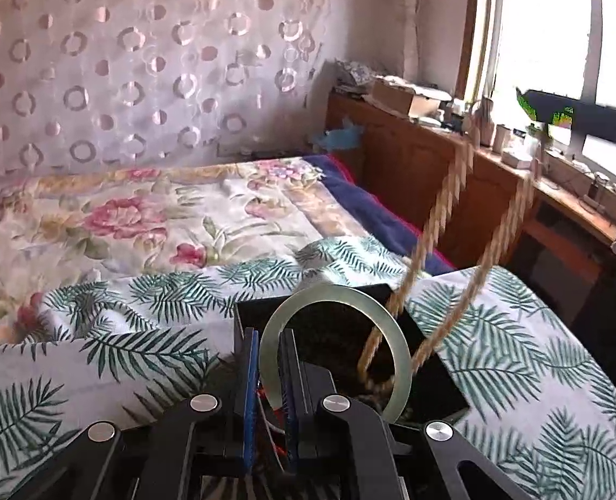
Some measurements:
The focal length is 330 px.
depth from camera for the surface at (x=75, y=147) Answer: 1.48 m.
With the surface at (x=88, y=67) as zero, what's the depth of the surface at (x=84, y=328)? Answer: -0.79 m.
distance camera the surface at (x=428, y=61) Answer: 1.77 m.
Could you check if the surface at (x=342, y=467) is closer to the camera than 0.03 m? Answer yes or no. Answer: No.
